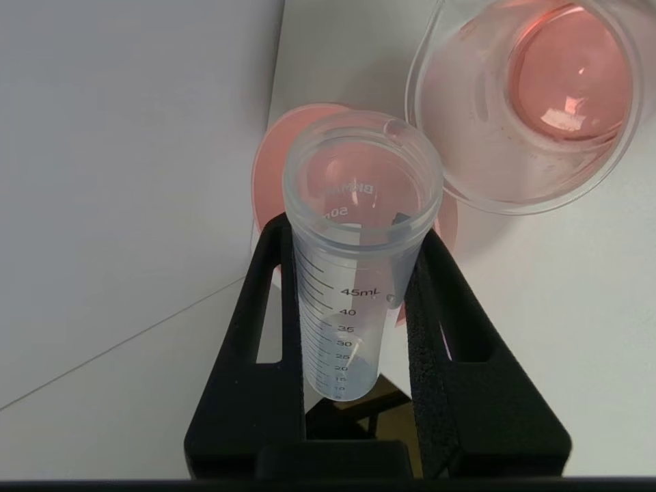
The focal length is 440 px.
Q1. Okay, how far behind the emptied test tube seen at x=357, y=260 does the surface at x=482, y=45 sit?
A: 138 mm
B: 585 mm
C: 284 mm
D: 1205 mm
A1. A

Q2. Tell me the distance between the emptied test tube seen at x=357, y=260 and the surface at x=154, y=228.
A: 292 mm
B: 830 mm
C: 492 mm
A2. A

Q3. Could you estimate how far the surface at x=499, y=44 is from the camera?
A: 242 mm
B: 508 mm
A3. A

